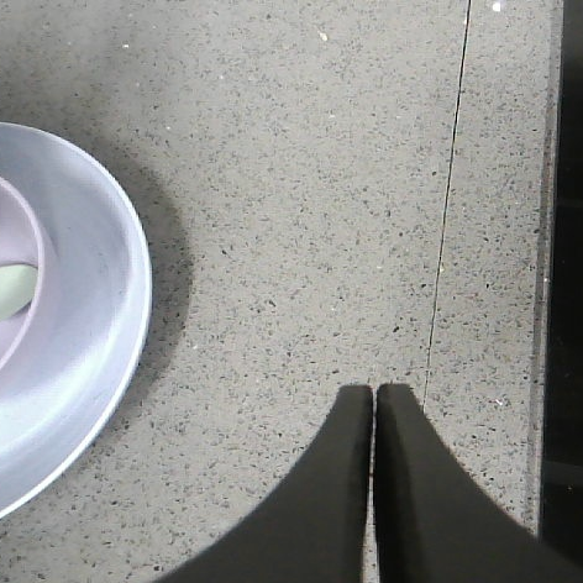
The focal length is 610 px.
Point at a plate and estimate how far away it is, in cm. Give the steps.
Pixel: (94, 310)
Endpoints: (66, 141), (66, 468)
Apparent size = 468 - 141 = 327 px
True size: about 17.4 cm
Distance from the camera = focal length * true size / apparent size = 610 * 17.4 / 327 = 32.5 cm
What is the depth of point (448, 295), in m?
0.332
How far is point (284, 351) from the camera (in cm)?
32.4
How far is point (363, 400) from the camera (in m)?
0.108
